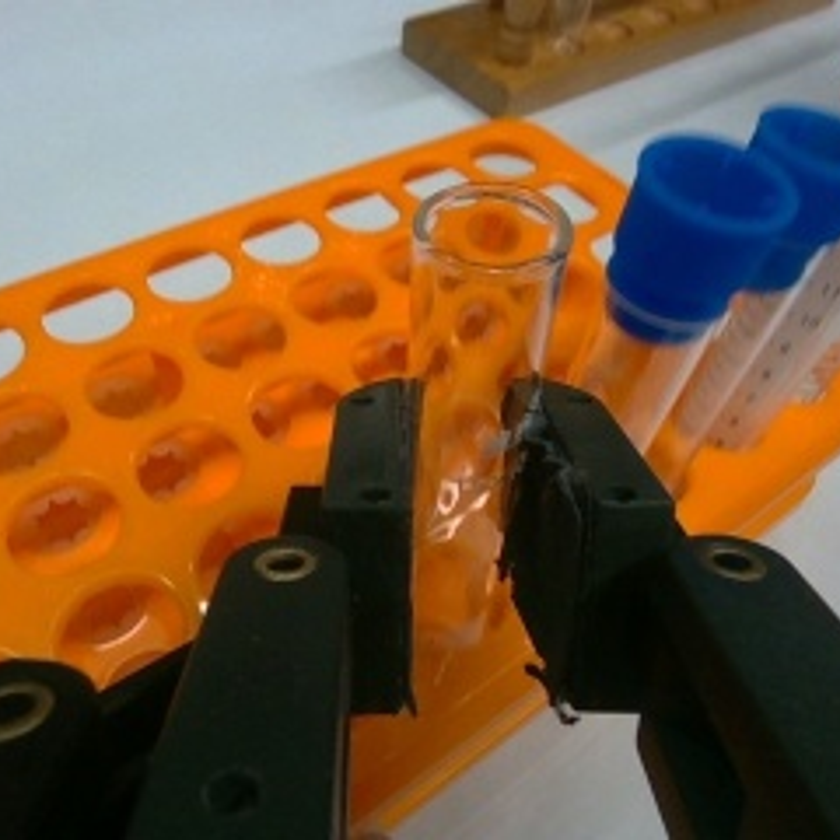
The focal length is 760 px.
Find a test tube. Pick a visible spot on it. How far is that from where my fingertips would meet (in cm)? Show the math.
Where the fingertips would meet: at (456, 472), depth ~ 11.4 cm
Test tube: at (715, 201), depth ~ 8.0 cm
Forward = object depth - fingertip depth = 8.0 - 11.4 = -3.4 cm
Right of the fingertips ~ 2.5 cm
Down from the fingertips ~ -3.1 cm
Straight-line distance = sqrt(forward**2 + right**2 + down**2) = sqrt((-3.4)**2 + 2.5**2 + (-3.1)**2) = 5.2 cm
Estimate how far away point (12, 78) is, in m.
0.300
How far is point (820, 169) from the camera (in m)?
0.085
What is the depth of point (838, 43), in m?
0.371
